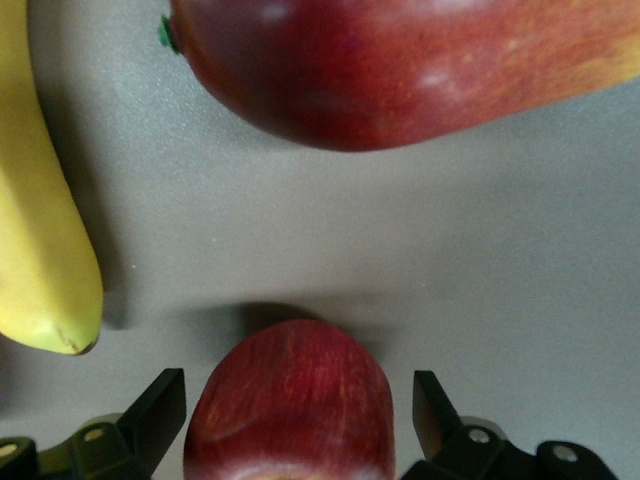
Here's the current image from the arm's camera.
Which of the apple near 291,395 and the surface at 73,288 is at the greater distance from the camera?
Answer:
surface at 73,288
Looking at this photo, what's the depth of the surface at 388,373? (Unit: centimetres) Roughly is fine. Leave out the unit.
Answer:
17
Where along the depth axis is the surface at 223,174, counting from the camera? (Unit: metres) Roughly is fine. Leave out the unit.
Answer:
0.14
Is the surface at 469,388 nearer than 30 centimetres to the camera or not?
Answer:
Yes
